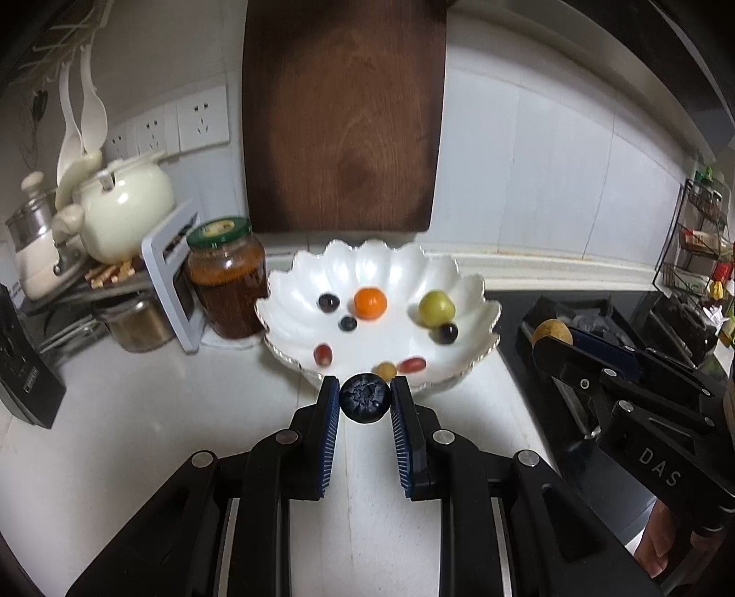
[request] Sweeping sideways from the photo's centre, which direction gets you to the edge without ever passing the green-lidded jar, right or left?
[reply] Right
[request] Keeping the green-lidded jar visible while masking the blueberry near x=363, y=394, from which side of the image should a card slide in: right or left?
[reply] Right
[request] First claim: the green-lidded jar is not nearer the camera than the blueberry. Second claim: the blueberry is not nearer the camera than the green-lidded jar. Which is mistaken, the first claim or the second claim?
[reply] The second claim
